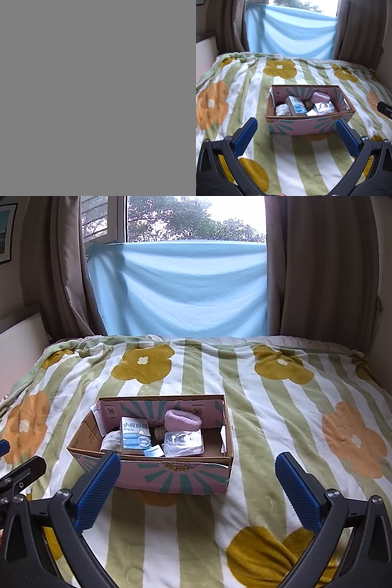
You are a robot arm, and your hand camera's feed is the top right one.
Input: Looking at this photo, is the purple cloth near [321, 96] or the open cardboard box near [309, 125] farther from where the picture was taken?
Output: The purple cloth
Input: Tell me the distance from the viewpoint to the flowered blanket near [236, 90].
Output: 40.2 centimeters
Input: Measure the width of the purple cloth near [321, 96] from the image.
Output: 4.5 centimeters
